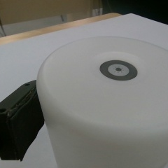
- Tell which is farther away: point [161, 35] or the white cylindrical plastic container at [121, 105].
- The farther one is point [161, 35].
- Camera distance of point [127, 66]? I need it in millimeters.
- Depth: 71 mm.
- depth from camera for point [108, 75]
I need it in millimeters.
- Roughly 65 mm from the viewpoint.
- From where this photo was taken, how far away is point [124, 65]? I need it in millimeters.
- Looks like 71 mm.
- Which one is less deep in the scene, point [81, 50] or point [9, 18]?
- Point [81, 50] is closer to the camera.
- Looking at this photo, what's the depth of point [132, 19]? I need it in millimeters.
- Around 500 mm.
